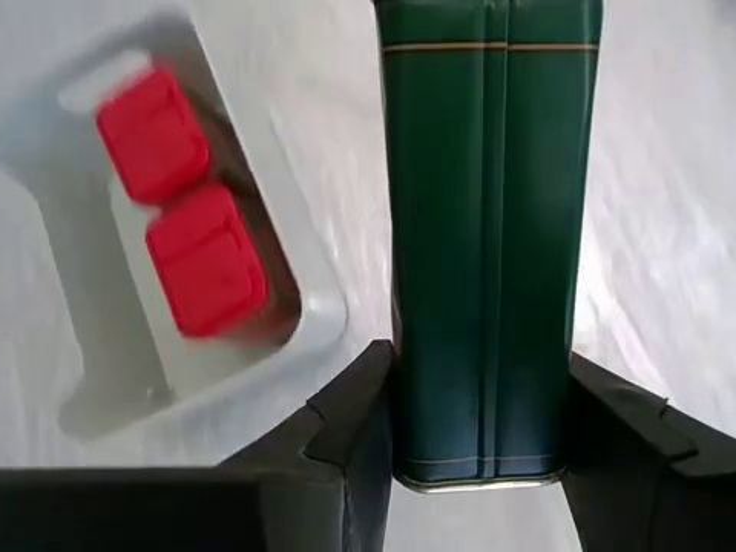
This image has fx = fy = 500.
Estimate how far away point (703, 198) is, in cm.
27.4
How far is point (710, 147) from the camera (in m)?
0.278
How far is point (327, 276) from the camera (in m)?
0.306
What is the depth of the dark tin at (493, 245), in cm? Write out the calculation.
True size ~ 2.9 cm
Endpoints: (393, 245), (578, 245)
Apparent size = 578 - 393 = 185 px
Depth = focal length * true size / apparent size = 500 * 2.9 / 185 = 7.8 cm
